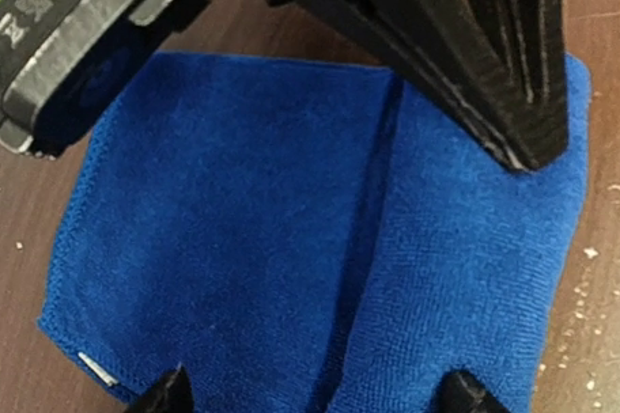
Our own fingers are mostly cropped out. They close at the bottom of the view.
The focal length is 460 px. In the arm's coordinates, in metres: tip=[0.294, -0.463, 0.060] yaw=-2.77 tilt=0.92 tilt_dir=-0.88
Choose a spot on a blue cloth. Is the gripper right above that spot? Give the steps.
Blue cloth: at (287, 228)
Going straight down, the gripper lands at: (325, 396)
Gap right in the picture: about -0.024 m
Gap up in the picture: about 0.051 m
Picture right, in the arm's axes = (cos(yaw), sin(yaw)) = (cos(-2.77), sin(-2.77)) = (-0.932, -0.363)
Picture up, in the arm's axes = (-sin(yaw), cos(yaw)) = (0.363, -0.932)
Move = gap right * picture right + gap up * picture up = -0.024 * (-0.932, -0.363) + 0.051 * (0.363, -0.932) = (0.041, -0.039) m
New position = tip + move = (0.294, -0.463) + (0.041, -0.039) = (0.335, -0.502) m
Distance to move = sqrt(0.041^2 + (-0.039)^2) = 0.057 m
Lined up (within 0.02 m)? 0.057 >= 0.02, so no
